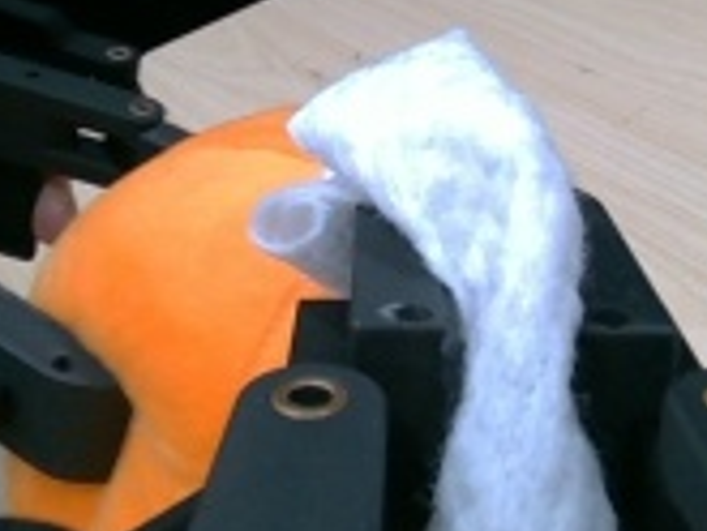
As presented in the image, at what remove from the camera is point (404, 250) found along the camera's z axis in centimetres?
8.8

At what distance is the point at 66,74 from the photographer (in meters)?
0.197

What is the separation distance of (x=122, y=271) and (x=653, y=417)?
0.079 metres

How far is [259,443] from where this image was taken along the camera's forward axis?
0.215 feet

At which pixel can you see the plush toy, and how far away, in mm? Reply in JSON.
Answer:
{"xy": [156, 289], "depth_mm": 126}

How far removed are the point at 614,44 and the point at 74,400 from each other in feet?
1.167

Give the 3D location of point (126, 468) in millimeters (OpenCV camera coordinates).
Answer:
(-31, 28, 134)

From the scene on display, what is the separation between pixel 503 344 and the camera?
78mm

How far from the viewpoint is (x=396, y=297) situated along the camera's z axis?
0.262ft

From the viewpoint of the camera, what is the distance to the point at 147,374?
124 millimetres

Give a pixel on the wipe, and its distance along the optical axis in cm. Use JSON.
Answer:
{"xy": [477, 220], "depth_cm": 8.5}

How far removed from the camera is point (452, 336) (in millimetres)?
79

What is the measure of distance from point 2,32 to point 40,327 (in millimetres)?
93

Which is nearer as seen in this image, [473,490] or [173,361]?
[473,490]

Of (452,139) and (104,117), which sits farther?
(104,117)

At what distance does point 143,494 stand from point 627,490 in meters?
0.073

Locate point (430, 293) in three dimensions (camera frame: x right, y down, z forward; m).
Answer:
(0.007, 0.002, 0.082)

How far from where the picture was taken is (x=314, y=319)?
0.089m

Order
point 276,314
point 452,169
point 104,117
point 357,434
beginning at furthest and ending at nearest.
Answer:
point 104,117 > point 276,314 > point 452,169 > point 357,434
